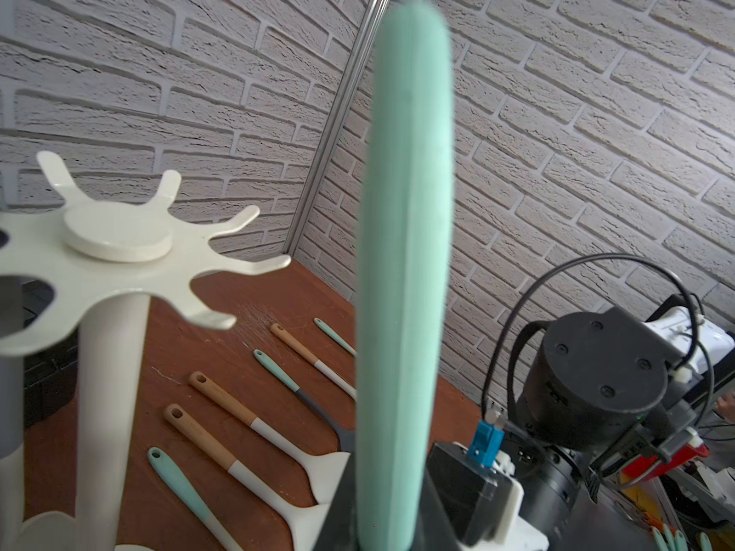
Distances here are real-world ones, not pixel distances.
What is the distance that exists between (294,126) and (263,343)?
18.38 inches

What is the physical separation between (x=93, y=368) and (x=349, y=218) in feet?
2.57

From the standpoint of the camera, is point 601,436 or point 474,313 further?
point 474,313

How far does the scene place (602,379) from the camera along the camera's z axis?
0.559 feet

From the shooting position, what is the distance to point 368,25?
0.73 m

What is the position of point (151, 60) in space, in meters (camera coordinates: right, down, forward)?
(-0.299, -0.281, 0.459)

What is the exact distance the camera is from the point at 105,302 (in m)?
0.11

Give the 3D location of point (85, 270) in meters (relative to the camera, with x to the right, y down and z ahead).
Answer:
(-0.075, -0.001, 0.087)

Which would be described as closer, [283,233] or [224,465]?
[224,465]

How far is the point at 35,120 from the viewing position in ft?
1.31

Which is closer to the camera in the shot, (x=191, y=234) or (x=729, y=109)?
(x=191, y=234)

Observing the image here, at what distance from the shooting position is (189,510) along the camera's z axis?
14.91 inches

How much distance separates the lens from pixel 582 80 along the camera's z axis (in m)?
0.59

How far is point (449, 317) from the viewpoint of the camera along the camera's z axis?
81.4cm

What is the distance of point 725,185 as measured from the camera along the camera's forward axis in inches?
20.98

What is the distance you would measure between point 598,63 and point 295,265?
2.658ft

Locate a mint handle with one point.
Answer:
[404,267]

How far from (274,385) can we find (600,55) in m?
0.84
